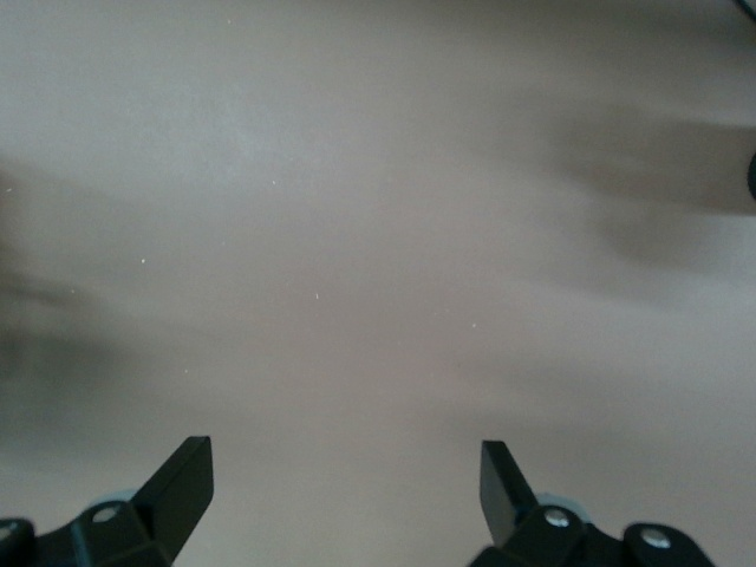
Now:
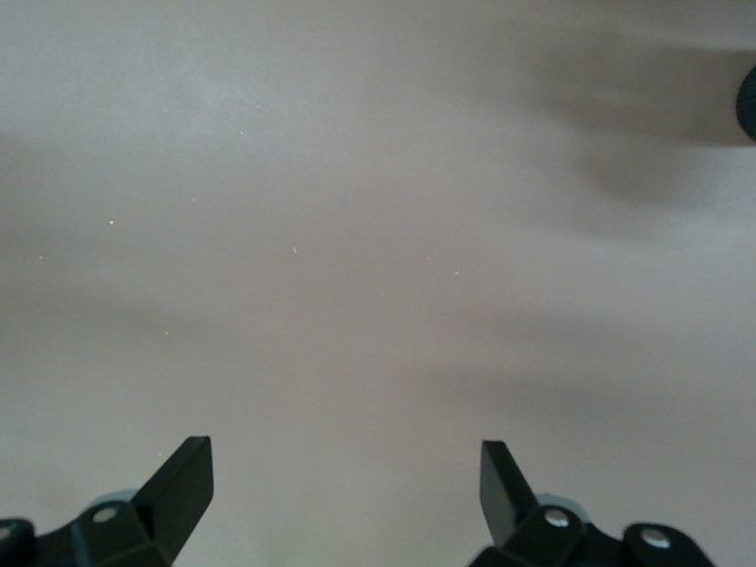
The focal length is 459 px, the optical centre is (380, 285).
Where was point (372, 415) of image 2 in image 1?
[384, 464]
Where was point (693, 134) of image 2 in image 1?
[706, 202]
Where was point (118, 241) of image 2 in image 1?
[147, 279]
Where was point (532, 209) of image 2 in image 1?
[549, 267]
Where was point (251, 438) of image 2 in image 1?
[260, 482]
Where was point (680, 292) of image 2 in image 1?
[696, 354]
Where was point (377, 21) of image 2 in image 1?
[407, 87]
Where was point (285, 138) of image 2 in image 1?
[314, 190]
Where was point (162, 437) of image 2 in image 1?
hidden
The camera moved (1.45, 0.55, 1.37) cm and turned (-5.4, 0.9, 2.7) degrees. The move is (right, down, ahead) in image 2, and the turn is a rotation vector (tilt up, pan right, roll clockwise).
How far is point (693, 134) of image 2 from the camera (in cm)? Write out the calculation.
In image 1: (706, 202)
Lens distortion: small
Corrected for the turn = (706, 202) rotated by (5.4, -0.9, -2.7) degrees = (697, 142)
Shift in y = 142 - 134 = 8 px, too small to triangulate
Depth ≈ 49.1 cm
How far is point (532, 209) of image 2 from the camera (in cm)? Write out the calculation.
In image 1: (549, 267)
Lens distortion: small
Corrected for the turn = (549, 267) rotated by (5.4, -0.9, -2.7) degrees = (540, 216)
Shift in x = 540 - 532 = 8 px, too small to triangulate
Depth ≈ 51.5 cm
